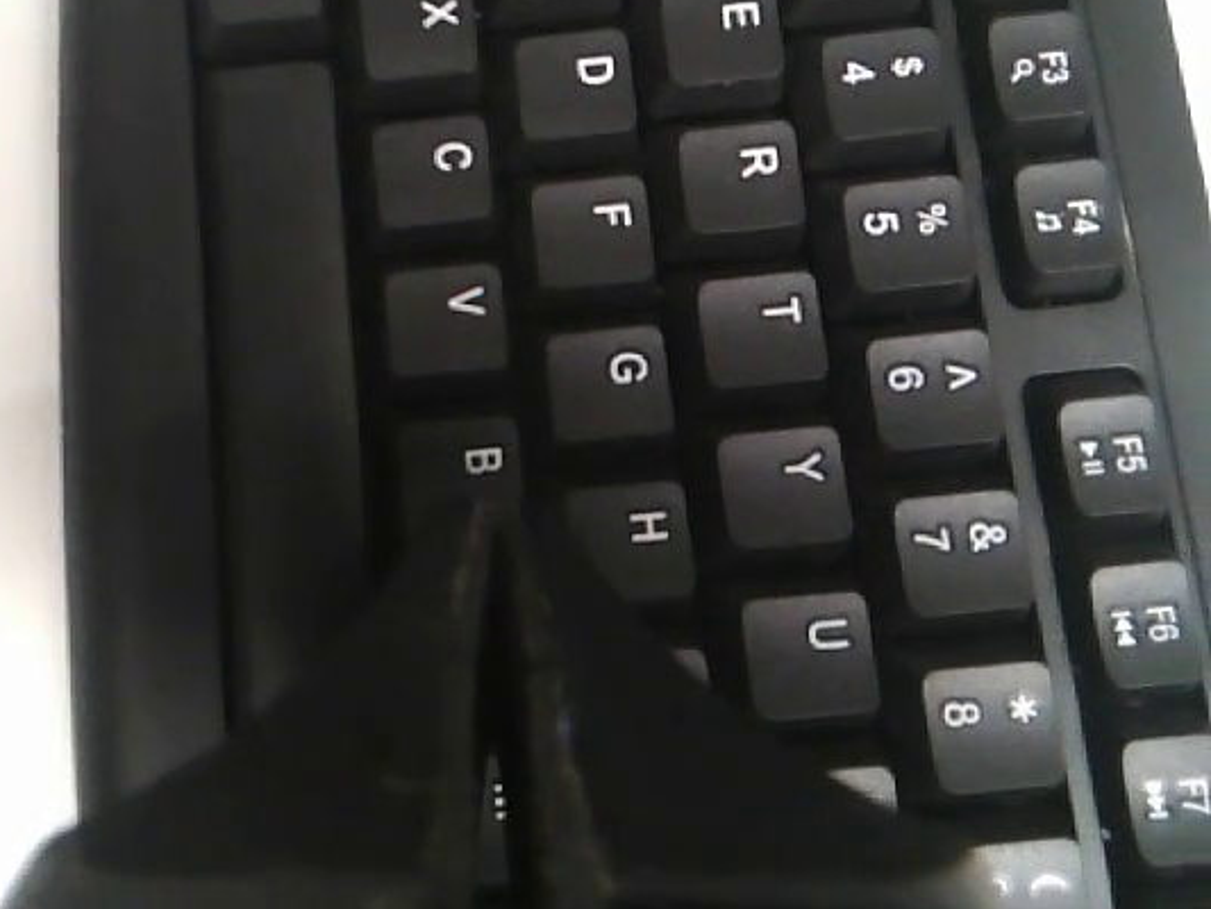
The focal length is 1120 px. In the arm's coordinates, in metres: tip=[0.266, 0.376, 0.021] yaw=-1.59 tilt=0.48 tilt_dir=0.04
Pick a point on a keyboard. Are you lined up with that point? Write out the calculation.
Keyboard: at (703, 194)
Going straight down, the gripper lands at: (495, 627)
Offset right in the picture ≈ 0.025 m
Offset up in the picture ≈ 0.052 m
Picture right, in the arm's axes = (cos(yaw), sin(yaw)) = (cos(-1.59), sin(-1.59)) = (-0.019, -1.000)
Picture up, in the arm's axes = (-sin(yaw), cos(yaw)) = (1.000, -0.019)
Move = offset right × picture right + offset up × picture up = 0.025 × (-0.019, -1.000) + 0.052 × (1.000, -0.019) = (0.052, -0.026) m
Goal = tip + move = (0.266, 0.376) + (0.052, -0.026) = (0.318, 0.350) m
Distance to move = √(0.052² + (-0.026)²) = 0.058 m
Lined up (within 0.02 m)? 0.058 ≥ 0.02, so no
